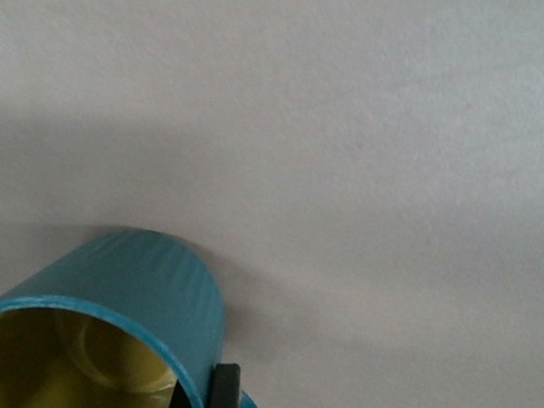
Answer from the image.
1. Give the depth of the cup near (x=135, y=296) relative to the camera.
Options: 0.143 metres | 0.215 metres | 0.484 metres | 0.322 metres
0.143 metres
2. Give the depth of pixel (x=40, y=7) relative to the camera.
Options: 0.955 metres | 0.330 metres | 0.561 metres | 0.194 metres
0.194 metres
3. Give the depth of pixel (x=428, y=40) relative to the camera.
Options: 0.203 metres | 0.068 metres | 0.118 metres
0.203 metres
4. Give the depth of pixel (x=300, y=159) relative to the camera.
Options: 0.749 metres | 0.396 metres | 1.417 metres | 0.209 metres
0.209 metres
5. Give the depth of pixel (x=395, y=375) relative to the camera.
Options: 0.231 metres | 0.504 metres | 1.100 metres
0.231 metres
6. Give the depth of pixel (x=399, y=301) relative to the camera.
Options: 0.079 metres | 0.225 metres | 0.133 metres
0.225 metres
